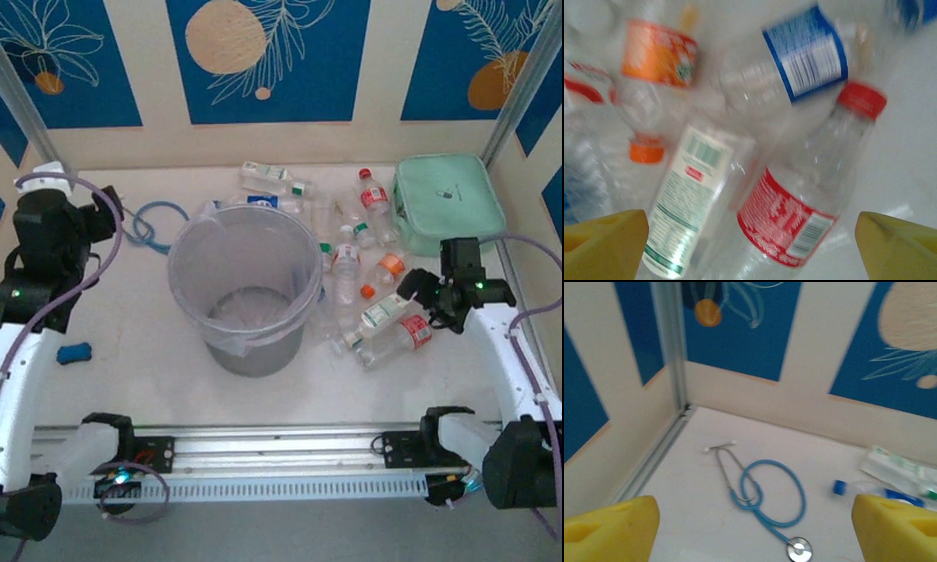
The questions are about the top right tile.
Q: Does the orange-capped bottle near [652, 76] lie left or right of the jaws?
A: left
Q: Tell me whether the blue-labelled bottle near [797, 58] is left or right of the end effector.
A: right
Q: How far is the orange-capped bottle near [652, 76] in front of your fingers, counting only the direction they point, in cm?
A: 11.3
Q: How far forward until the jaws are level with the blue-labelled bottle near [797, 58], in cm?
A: 9.3
